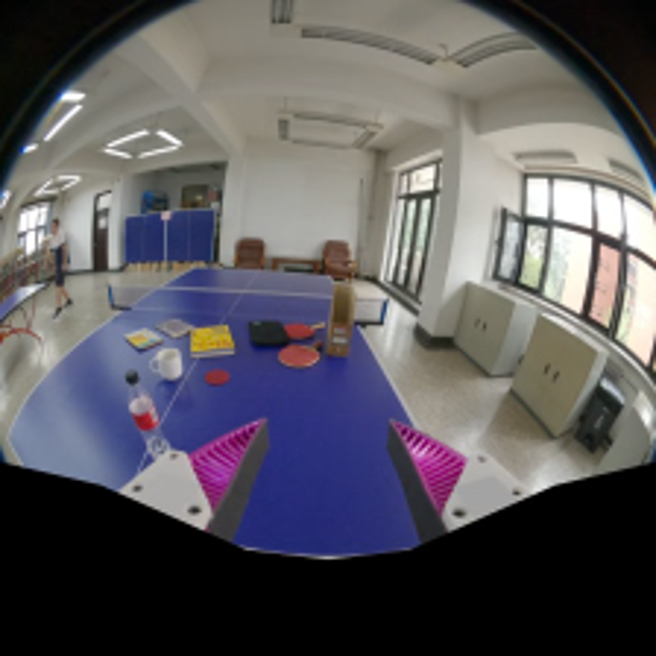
distance from camera to the plastic bottle at (144, 420)? Measure in cm. Reply in plain English.

Somewhere near 40.2 cm.

Find the difference in distance from the camera, the spot at (147, 358) versus the blue table at (294, 440). Measure in cm. Reply in plain English.

The spot at (147, 358) is farther by 23.0 cm.

how far the spot at (332, 235) from the red dish at (300, 358)
Measure in cm. Reply in plain English.

Estimated: 609.1 cm.

I want to know how far the spot at (147, 358) is from the plastic bottle at (144, 420). Measure in cm. Reply in plain English.

My estimate is 57.5 cm.

Estimate the distance between the camera and the red dish at (300, 358). Measure in cm. Reply in plain English.

It's about 100.9 cm away.

Compare the depth of the spot at (136, 206) and the spot at (300, 534); which is closer to the camera? Reply in plain English.

It looks like the spot at (300, 534) is nearer.

Find the real distance, not the image one, between the spot at (156, 308) and the blue table at (294, 440). Measure in cm. Reply in plain English.

129.2 cm

Guess how far the spot at (203, 165) is from the lens. Measure in cm. Reply in plain English.

It's about 665.6 cm away.

